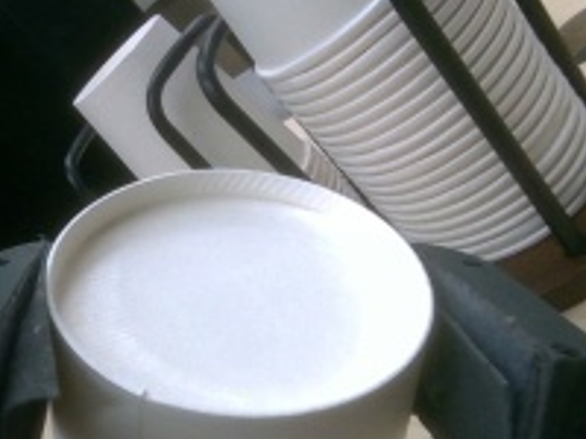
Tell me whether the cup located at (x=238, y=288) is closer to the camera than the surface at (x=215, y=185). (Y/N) Y.
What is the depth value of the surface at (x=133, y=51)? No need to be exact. Approx. 25cm.
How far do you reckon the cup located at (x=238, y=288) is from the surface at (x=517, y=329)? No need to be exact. Approx. 3cm.
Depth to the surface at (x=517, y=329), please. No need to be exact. Approx. 8cm.
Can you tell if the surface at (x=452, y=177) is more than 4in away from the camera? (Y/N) Y.
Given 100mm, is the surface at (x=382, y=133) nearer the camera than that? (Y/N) N.
